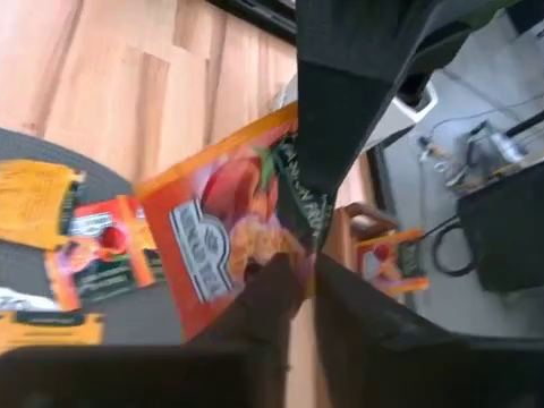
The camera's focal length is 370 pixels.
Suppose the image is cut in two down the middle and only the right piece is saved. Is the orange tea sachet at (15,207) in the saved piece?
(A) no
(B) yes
A
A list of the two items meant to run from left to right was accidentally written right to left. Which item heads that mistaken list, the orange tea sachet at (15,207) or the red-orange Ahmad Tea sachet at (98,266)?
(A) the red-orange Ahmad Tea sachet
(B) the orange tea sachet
A
